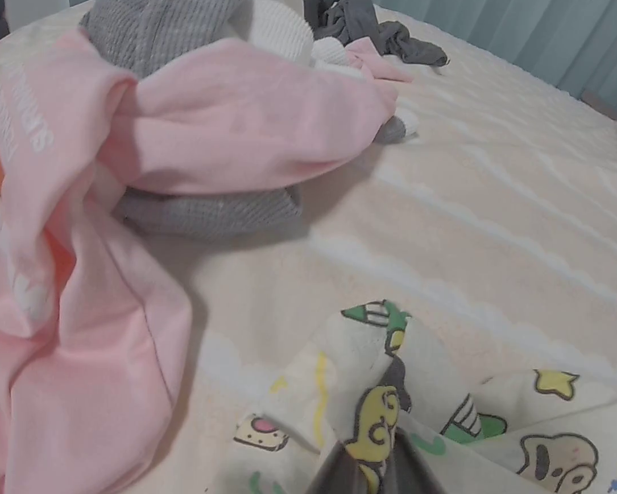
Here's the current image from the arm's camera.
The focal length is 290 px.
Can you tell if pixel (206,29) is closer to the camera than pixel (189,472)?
no
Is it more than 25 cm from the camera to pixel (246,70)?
no
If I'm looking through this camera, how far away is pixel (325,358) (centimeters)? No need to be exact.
roughly 10 cm
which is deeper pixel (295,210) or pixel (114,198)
pixel (295,210)
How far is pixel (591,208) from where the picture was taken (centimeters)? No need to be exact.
roughly 22 cm
